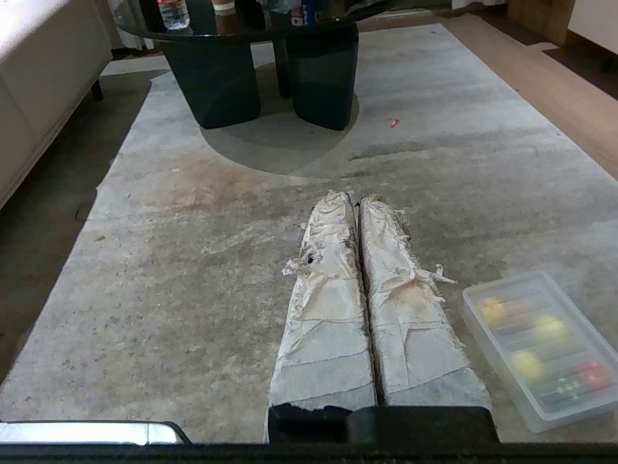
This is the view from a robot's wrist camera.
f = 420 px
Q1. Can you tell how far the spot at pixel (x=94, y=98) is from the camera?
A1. Depth: 1.852 m.

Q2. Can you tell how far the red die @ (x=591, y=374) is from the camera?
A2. Depth: 0.669 m.

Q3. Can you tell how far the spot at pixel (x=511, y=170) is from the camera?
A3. Depth: 1.187 m.

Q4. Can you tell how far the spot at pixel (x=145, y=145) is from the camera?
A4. Depth: 1.492 m.

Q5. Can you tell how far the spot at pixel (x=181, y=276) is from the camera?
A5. Depth: 1.001 m.

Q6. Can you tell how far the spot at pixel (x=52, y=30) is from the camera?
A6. Depth: 1.340 m.

